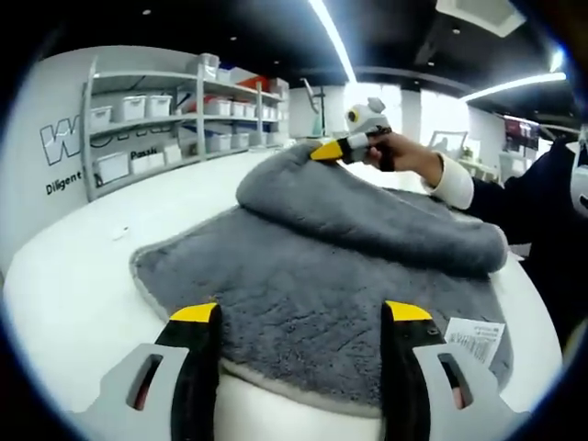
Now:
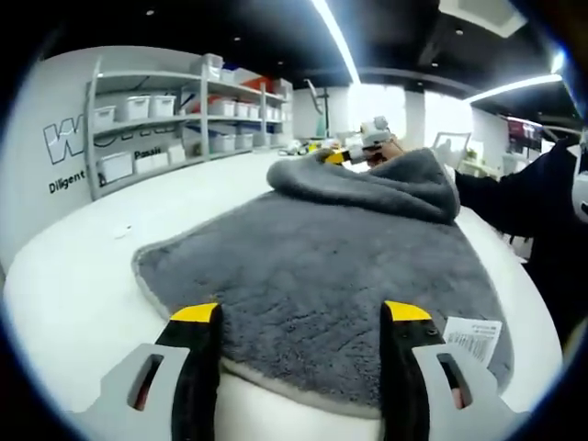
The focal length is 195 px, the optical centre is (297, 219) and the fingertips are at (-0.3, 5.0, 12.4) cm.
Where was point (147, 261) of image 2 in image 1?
[144, 263]
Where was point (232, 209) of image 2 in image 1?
[230, 209]
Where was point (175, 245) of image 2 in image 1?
[172, 246]
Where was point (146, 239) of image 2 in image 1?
[144, 240]
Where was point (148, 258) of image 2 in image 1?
[146, 260]
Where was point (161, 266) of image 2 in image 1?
[159, 268]
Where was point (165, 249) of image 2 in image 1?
[163, 250]
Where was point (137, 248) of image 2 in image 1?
[135, 249]
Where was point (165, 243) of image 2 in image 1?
[163, 244]
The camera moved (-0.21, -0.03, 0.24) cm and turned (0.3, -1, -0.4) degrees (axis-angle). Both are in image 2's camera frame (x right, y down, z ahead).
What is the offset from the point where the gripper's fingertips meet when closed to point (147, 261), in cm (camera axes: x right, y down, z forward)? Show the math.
Same point in image 1: (144, 263)
Lens distortion: too large to triangulate
Depth by eye ≈ 14.4 cm
Right of the camera ≈ -14.5 cm
Down from the camera ≈ 4.0 cm
From the fingertips = (right, down, depth) - fingertips = (-14.5, 4.0, 14.4) - (-0.3, 5.0, 12.4) = (-14.2, -1.0, 2.0) cm
Is that point where the fingertips would close? no
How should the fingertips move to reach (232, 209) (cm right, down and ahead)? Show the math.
Same point in image 1: (230, 209)
Lens distortion: small
Without the rotation = (230, 209) rotated by (-0.3, 1, 0.4) degrees = (234, 210)
Disparity in x = 234 - 232 = 2 px, too small to triangulate
Depth by eye ≈ 29.4 cm
Right of the camera ≈ -10.1 cm
Down from the camera ≈ -1.5 cm
From the fingertips = (right, down, depth) - fingertips = (-10.1, -1.5, 29.4) - (-0.3, 5.0, 12.4) = (-9.8, -6.5, 17.0) cm
Is that point where the fingertips would close? no
